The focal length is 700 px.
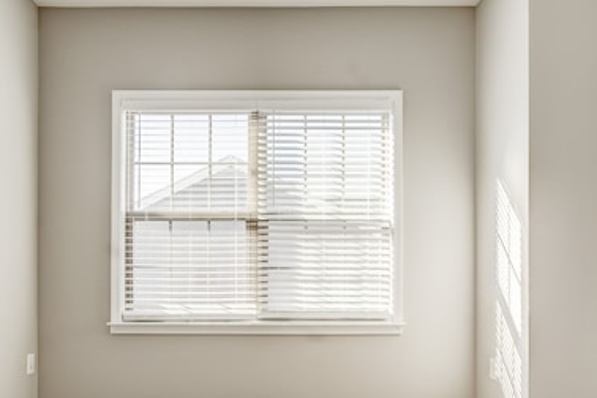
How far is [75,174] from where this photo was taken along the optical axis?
4.50 metres

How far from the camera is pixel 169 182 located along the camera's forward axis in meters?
4.52

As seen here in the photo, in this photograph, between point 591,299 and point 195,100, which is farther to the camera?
point 195,100

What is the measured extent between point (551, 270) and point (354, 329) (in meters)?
1.30

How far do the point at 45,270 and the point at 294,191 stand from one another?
1690mm

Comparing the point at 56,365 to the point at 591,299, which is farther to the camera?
the point at 56,365

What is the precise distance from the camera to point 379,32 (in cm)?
467

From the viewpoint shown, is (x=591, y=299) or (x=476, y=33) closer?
(x=591, y=299)

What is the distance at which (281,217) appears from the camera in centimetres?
453

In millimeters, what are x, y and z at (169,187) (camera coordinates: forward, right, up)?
(4518, -834, 75)

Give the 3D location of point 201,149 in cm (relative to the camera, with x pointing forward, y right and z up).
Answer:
(456, -63, 32)

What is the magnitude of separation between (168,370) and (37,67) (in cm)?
213

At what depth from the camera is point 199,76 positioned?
4.59 meters

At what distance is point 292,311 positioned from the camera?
4.47 m

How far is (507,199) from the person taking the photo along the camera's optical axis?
13.2 feet

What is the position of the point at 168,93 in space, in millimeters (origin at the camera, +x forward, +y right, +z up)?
(4549, -843, 675)

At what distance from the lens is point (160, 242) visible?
450 centimetres

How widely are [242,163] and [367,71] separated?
1007 millimetres

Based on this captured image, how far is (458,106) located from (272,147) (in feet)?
4.06

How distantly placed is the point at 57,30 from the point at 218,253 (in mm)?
1785

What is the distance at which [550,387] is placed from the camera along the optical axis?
12.0 feet
